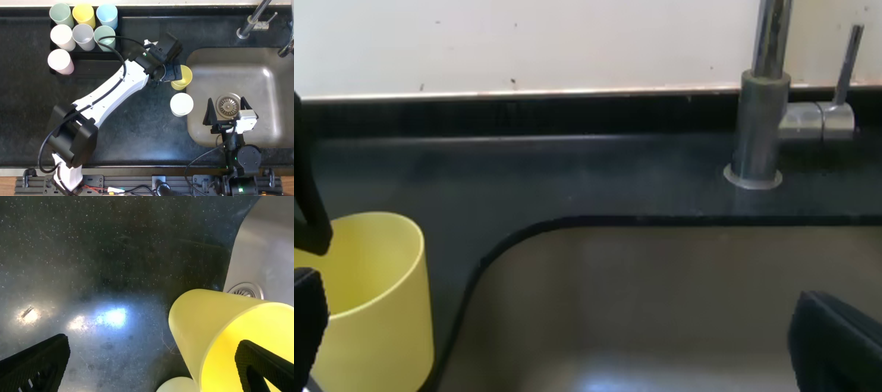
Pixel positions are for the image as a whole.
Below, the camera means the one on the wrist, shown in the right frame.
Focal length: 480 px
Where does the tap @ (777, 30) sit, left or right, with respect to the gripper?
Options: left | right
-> right
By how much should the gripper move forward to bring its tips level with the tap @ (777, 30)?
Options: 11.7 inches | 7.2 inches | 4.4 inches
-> 11.7 inches
